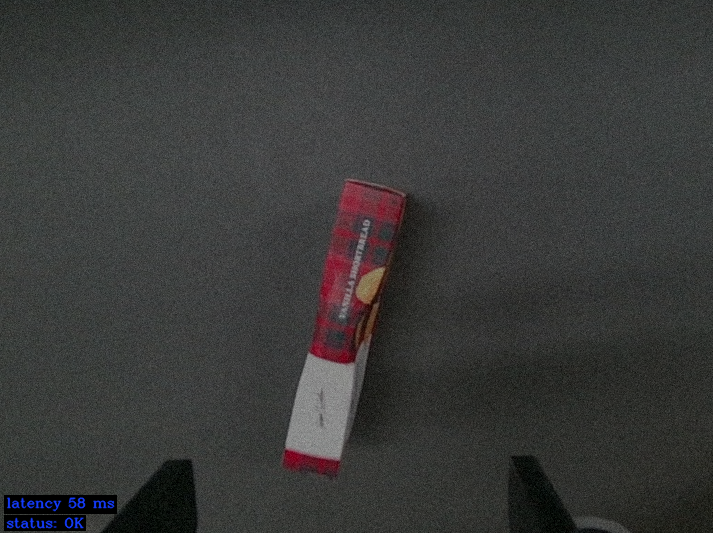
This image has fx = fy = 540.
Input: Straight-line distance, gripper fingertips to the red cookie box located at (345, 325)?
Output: 0.189 meters
